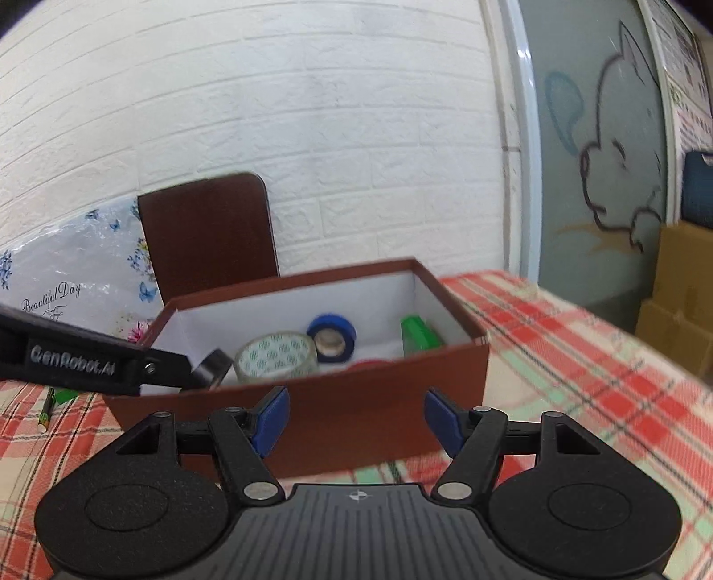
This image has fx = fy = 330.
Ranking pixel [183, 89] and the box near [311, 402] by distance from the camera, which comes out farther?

It's pixel [183, 89].

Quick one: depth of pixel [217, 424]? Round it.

Close to 3 inches.

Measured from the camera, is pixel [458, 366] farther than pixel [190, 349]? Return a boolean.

false

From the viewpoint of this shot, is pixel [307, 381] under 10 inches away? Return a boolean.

true

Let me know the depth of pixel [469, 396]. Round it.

9 inches, roughly.

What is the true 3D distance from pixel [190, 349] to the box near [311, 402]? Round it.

Straight line: 9 inches.

